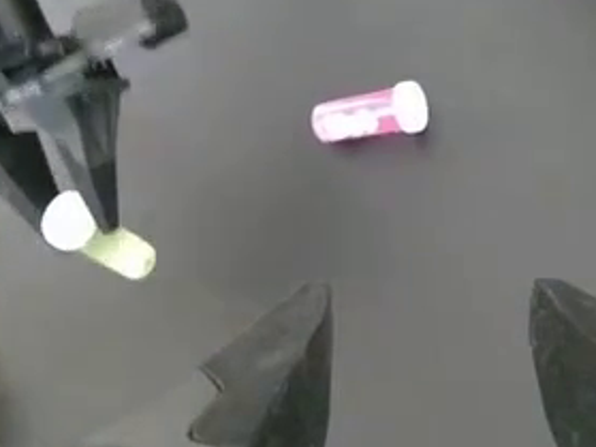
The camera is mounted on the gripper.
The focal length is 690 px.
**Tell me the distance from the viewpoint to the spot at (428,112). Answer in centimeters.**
roughly 38.1 centimetres

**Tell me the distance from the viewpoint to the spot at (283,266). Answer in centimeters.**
roughly 39.7 centimetres

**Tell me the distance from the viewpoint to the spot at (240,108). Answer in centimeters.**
roughly 46.7 centimetres

